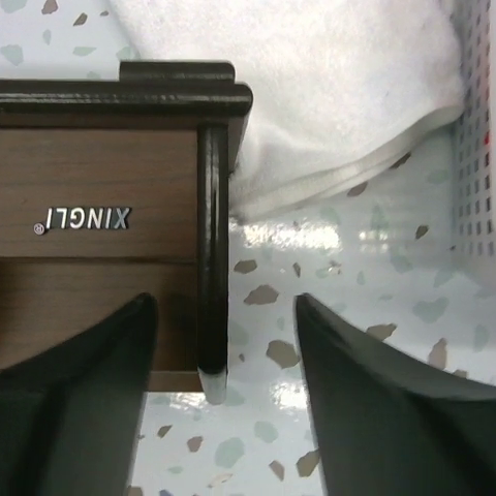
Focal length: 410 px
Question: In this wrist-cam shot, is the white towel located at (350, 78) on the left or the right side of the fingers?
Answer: right

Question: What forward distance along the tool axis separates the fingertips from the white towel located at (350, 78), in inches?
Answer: 5.1

